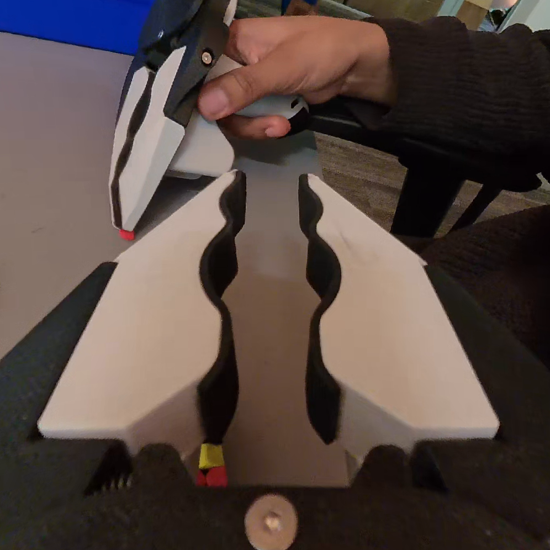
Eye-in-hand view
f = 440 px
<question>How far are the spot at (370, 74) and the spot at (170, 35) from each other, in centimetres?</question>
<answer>14.9 centimetres.</answer>
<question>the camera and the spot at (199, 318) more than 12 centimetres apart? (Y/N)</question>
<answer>N.</answer>
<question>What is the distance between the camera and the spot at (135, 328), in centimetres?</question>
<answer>8.1 centimetres.</answer>
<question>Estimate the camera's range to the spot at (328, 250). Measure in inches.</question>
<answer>4.0 inches.</answer>
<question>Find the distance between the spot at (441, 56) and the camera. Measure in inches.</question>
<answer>12.5 inches.</answer>
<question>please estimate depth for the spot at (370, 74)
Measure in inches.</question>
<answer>12.2 inches.</answer>
